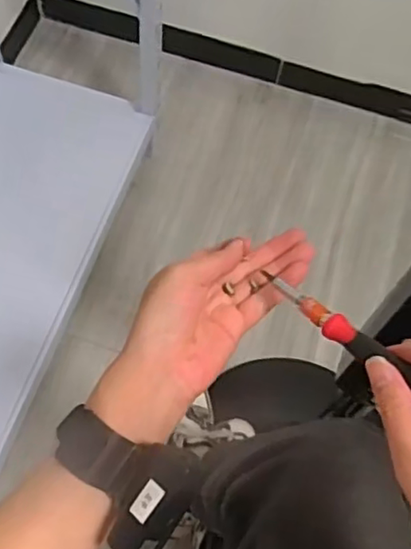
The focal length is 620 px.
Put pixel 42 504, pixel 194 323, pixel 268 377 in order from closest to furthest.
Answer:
pixel 42 504, pixel 194 323, pixel 268 377

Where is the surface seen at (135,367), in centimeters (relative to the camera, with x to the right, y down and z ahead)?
(-4.3, 5.8, 37.4)

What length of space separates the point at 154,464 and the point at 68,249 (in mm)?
970

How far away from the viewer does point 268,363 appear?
3.873ft

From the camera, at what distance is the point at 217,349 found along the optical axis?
40.4 centimetres

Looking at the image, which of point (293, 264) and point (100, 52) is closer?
point (293, 264)

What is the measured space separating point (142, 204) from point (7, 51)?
535mm

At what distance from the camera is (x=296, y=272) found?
0.43m

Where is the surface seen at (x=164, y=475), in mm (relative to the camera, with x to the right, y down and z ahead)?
(-24, 116, 347)

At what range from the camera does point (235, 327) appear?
422 mm

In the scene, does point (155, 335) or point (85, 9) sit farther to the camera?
point (85, 9)

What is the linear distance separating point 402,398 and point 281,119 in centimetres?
129.4

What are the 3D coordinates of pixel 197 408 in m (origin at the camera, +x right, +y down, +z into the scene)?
(-0.012, 0.209, 0.942)

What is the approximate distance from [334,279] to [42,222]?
62.3 centimetres

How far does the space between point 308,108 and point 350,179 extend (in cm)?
24.4

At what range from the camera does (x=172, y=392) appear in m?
0.38

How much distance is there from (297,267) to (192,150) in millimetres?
1077

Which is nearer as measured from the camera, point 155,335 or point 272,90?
point 155,335

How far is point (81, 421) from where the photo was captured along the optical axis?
37.3 cm

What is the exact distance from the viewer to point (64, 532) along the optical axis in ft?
1.17

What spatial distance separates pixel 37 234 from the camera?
1279 millimetres

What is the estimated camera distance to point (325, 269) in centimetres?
132.7

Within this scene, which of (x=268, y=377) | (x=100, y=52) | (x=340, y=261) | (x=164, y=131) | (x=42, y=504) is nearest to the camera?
(x=42, y=504)
